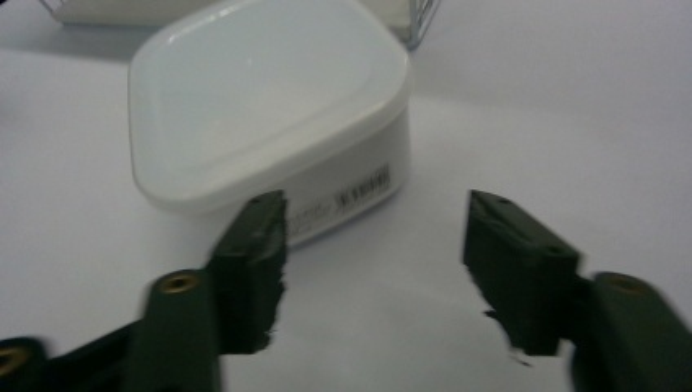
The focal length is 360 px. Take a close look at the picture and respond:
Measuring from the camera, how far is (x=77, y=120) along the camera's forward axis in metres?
0.279

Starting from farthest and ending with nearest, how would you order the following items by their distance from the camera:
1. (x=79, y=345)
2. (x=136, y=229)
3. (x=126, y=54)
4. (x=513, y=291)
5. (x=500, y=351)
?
(x=126, y=54), (x=136, y=229), (x=79, y=345), (x=500, y=351), (x=513, y=291)

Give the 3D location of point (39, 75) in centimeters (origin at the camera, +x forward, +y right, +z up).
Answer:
(33.1, -28.7, 11.2)

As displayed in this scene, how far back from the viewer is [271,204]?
9.0cm

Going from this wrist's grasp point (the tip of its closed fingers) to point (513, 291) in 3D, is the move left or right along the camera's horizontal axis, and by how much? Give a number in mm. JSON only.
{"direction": "right", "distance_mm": 27}

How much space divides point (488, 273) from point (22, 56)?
481mm

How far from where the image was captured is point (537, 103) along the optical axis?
191 millimetres

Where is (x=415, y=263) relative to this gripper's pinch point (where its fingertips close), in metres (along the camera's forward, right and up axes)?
(0.046, 0.022, -0.024)

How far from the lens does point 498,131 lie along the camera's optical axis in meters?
0.187

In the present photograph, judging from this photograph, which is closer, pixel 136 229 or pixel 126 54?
pixel 136 229

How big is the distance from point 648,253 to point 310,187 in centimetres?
13.7

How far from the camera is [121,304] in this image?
180 millimetres

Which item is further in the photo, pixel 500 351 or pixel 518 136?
pixel 518 136

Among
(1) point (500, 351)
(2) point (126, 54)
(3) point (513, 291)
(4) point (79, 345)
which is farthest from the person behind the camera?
(2) point (126, 54)

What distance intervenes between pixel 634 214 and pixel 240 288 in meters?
0.164

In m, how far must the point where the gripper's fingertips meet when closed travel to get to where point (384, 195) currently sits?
0.062

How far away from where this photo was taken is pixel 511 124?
0.615ft

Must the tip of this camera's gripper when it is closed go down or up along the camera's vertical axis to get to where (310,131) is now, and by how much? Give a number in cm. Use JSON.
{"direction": "up", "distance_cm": 3.0}

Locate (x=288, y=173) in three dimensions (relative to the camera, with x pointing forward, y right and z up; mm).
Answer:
(133, -21, 8)

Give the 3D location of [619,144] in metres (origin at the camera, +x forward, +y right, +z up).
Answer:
(0.168, 0.131, 0.024)

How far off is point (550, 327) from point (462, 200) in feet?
0.337

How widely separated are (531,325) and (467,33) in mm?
214

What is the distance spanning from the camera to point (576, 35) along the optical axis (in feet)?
0.695

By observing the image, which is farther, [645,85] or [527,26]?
[527,26]

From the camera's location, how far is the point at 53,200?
23.4 centimetres

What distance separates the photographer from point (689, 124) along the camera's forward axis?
0.166 meters

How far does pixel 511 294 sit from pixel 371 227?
0.100 metres
